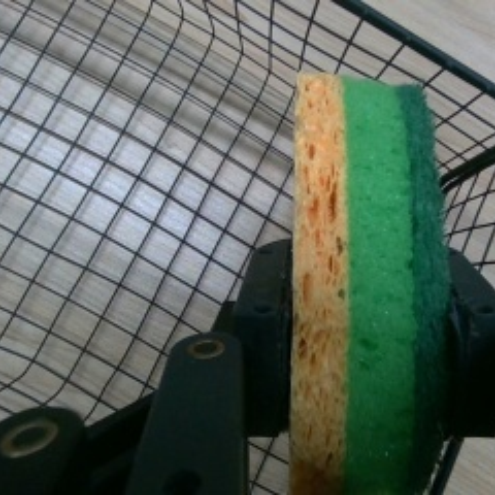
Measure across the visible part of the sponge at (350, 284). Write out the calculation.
Actual size ≈ 2.6 cm
Edges: (294, 283), (449, 286)
Size in pixels = √((449 − 294)² + (286 − 283)²) = 155 px
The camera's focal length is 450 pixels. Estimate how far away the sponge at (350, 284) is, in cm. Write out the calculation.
Distance from the camera = focal length × actual size ÷ size in pixels = 450 × 2.6 ÷ 155 = 7.5 cm
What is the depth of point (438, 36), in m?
0.204
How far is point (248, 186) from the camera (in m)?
0.178
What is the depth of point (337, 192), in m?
0.076
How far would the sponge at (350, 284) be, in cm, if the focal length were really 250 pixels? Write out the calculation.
Distance from the camera = focal length × actual size ÷ size in pixels = 250 × 2.6 ÷ 155 = 4.2 cm
